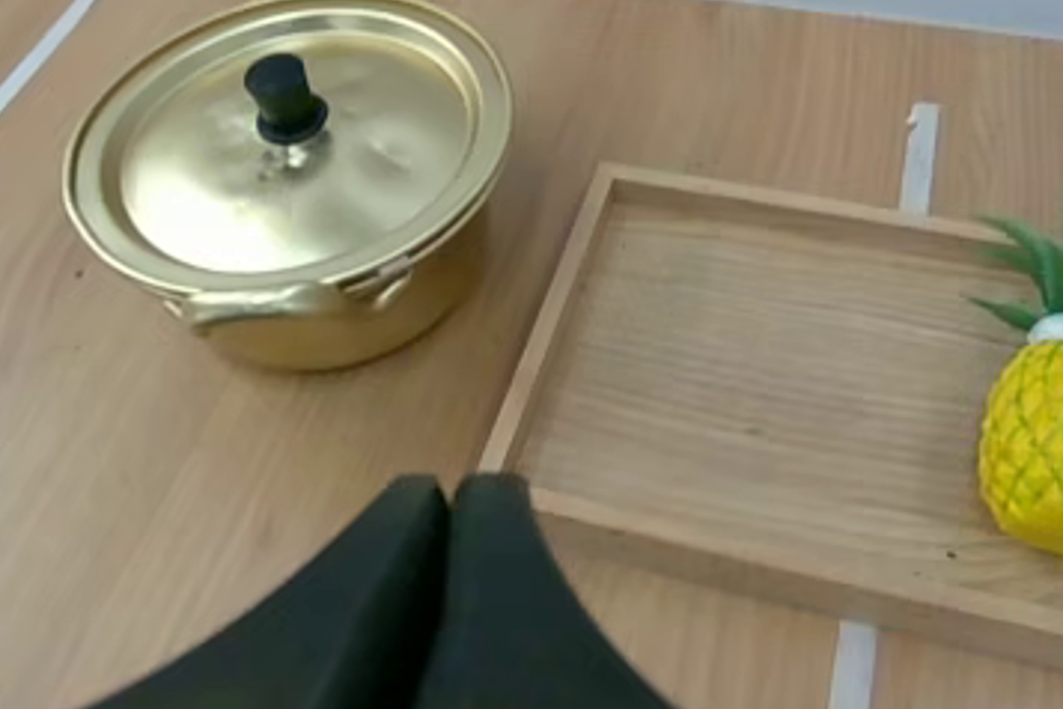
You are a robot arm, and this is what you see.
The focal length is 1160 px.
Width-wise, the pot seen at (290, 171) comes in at 16.1 centimetres.
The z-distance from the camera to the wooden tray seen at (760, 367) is 42.6 centimetres.
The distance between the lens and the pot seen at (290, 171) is 41.9 centimetres.
